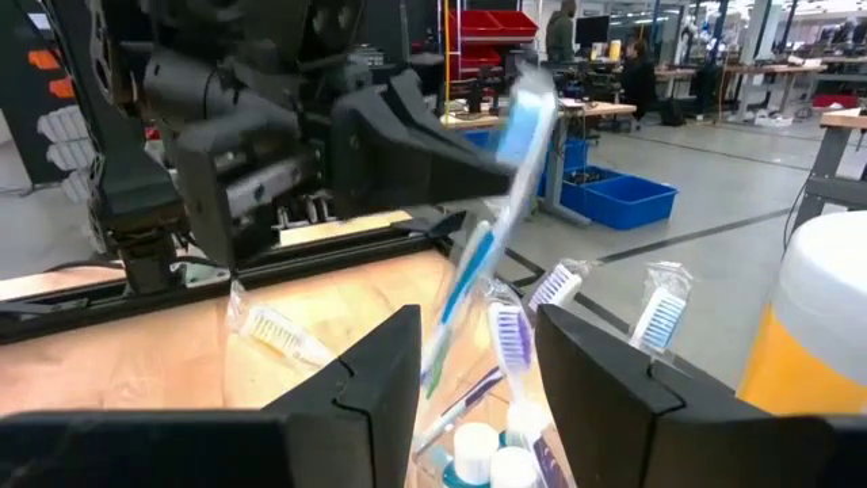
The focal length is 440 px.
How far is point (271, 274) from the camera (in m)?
0.560
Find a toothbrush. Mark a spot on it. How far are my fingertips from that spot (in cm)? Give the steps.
Where the fingertips would meet: pixel (477, 321), depth ~ 10.9 cm
Toothbrush: pixel (660, 316), depth ~ 21.6 cm
Forward = object depth - fingertip depth = 21.6 - 10.9 = 10.7 cm
Right of the fingertips ~ 10.1 cm
Down from the fingertips ~ 1.6 cm
Straight-line distance = sqrt(forward**2 + right**2 + down**2) = sqrt(10.7**2 + 10.1**2 + 1.6**2) = 14.8 cm
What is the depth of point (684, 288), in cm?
22.4
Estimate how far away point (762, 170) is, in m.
4.034
